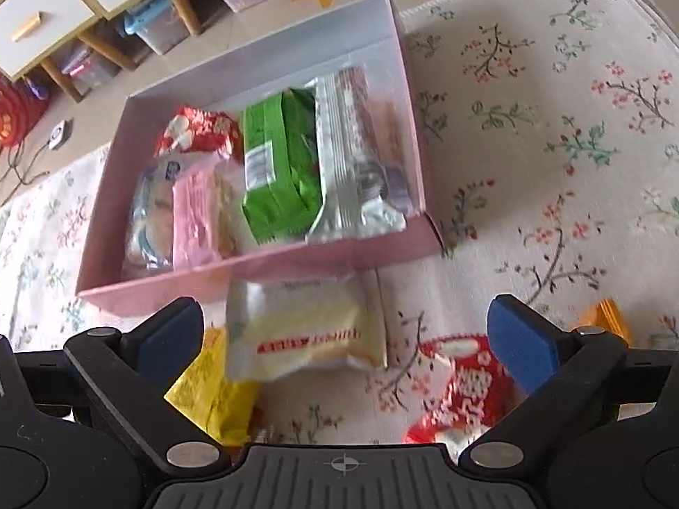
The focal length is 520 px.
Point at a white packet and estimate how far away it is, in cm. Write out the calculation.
Pixel: (320, 324)
Endpoints: (228, 332), (384, 324)
Size in pixels = sqrt((384 - 228)**2 + (332 - 324)**2) = 156 px
Physical size ~ 8.4 cm
Distance = focal length * physical size / size in pixels = 520 * 8.4 / 156 = 28.0 cm
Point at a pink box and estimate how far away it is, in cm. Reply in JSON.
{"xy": [359, 32], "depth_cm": 38.9}
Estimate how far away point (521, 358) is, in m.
0.11
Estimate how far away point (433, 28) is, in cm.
38.1
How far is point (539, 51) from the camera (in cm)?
32.8
